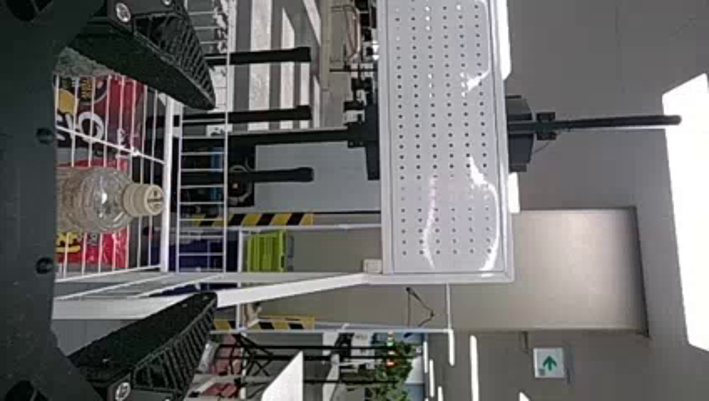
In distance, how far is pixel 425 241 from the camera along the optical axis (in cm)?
53.6

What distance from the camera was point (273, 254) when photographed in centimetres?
188.9

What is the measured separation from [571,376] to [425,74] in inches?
117.89

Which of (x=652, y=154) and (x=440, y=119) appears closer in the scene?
(x=440, y=119)

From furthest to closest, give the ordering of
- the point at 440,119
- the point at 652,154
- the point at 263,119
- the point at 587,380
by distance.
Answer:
1. the point at 587,380
2. the point at 652,154
3. the point at 263,119
4. the point at 440,119

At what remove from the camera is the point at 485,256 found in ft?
1.73

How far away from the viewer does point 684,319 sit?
67.97 inches

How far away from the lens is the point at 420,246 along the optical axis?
0.54 meters

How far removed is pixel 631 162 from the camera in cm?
214.8

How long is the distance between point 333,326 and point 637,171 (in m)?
1.98

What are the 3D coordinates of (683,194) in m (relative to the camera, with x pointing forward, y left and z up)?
(1.617, -1.452, 0.019)

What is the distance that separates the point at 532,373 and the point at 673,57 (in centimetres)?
244.2

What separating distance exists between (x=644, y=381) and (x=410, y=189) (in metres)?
2.32

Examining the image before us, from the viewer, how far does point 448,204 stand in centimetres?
53.8

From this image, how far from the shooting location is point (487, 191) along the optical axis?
0.54m

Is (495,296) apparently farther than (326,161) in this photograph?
No

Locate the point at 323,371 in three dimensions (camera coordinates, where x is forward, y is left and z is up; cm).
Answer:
(363.9, 36.6, -174.1)

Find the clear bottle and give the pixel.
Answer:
[96,199]
